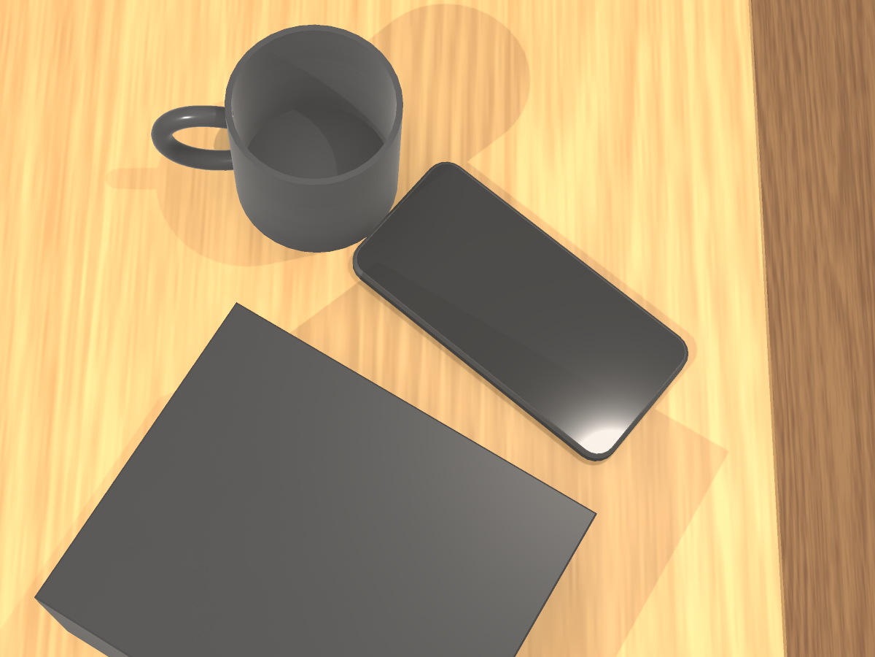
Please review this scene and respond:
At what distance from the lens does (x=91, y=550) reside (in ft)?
2.208

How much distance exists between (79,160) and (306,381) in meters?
0.202

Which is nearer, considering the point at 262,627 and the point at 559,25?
the point at 262,627

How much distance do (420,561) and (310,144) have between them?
24.6cm

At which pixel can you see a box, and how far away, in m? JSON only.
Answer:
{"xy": [309, 523], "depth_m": 0.681}

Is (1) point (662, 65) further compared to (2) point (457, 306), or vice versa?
(1) point (662, 65)

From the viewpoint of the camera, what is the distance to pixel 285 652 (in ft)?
2.177

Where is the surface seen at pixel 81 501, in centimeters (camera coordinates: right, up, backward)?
(-16.5, -8.0, -76.7)

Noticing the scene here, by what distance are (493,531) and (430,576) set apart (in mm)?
32

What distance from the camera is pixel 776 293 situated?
1815 millimetres

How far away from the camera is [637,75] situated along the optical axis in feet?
2.806

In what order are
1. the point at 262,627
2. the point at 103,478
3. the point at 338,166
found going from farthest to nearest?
the point at 338,166
the point at 103,478
the point at 262,627

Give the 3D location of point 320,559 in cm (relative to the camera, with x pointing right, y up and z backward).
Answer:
(-4.8, -9.4, -67.6)

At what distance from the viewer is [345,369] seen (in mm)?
704

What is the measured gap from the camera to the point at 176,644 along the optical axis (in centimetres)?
66.2

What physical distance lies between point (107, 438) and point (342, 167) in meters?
0.176

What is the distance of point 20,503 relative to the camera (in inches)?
30.13

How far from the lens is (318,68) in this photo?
0.799 meters

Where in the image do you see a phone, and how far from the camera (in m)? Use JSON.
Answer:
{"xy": [520, 310], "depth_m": 0.800}
